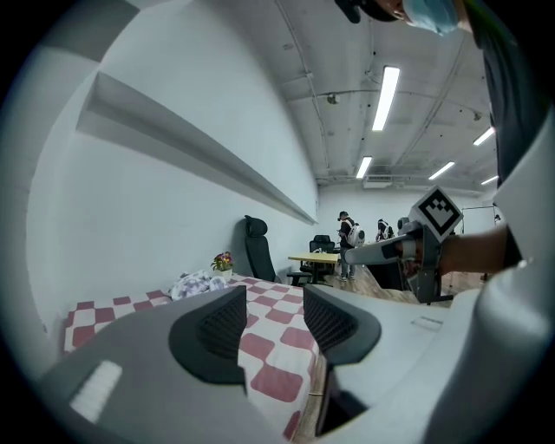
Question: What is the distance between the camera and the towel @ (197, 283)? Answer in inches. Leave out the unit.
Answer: 16.1

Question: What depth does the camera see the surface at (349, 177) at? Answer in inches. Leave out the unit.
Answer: 163.6

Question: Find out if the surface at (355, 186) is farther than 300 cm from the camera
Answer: yep

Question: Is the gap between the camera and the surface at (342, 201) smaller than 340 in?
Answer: yep

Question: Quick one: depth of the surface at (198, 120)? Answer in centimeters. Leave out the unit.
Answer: 46.4

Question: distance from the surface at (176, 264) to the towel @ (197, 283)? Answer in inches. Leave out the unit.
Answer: 9.5

